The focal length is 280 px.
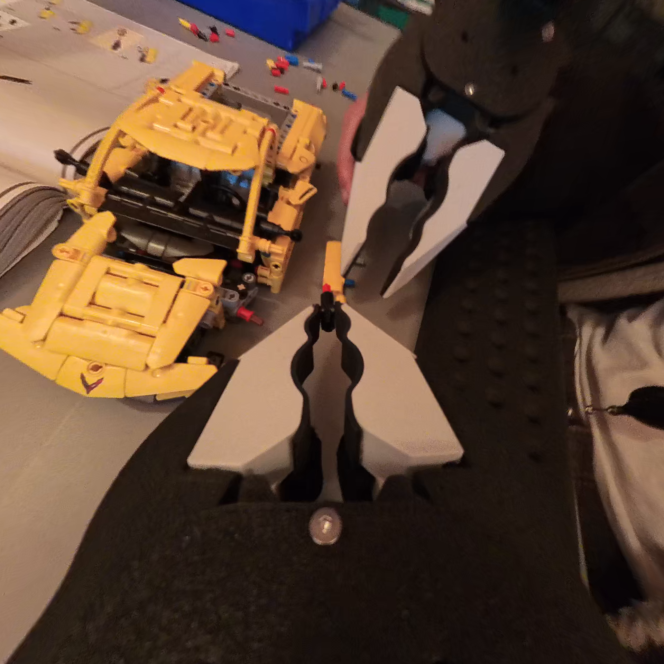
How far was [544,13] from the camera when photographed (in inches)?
5.34

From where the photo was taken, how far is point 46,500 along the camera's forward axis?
0.12 metres

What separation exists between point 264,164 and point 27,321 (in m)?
0.13

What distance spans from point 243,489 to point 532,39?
22.8cm

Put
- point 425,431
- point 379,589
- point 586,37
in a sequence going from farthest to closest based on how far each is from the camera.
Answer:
point 586,37 → point 425,431 → point 379,589

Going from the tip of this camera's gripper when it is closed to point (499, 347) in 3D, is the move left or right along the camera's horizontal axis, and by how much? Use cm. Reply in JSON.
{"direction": "right", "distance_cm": 11.5}

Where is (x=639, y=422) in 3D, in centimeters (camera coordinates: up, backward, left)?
(-6.6, -20.6, -22.7)

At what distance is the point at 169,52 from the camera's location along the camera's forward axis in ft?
0.97

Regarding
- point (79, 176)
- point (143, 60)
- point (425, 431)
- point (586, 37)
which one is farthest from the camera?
point (586, 37)

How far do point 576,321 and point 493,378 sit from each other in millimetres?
207

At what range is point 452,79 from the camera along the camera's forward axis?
14.2 cm

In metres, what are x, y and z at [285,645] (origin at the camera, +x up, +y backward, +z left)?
(-0.042, -0.038, 0.006)

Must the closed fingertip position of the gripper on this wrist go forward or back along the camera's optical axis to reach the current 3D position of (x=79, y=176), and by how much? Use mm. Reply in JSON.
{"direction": "forward", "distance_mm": 26}

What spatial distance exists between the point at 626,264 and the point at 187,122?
34.8 centimetres

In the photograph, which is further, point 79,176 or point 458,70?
point 79,176

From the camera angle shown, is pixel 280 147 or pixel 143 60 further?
pixel 143 60

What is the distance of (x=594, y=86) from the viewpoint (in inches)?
8.61

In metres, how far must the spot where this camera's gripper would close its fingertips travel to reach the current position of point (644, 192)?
0.30

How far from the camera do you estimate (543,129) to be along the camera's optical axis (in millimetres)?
236

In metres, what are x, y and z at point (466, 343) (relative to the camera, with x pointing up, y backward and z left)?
(-0.008, -0.189, -0.091)

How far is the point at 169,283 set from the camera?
0.13 meters

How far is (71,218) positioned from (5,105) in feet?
0.25

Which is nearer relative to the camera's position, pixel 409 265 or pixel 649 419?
pixel 409 265

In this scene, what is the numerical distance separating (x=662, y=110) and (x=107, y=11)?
0.54 metres

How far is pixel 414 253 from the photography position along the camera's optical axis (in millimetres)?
167

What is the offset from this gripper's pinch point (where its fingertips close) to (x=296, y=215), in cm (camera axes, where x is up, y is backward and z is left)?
(6.2, -2.9, 2.3)

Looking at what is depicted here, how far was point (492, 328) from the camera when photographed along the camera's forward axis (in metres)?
0.20
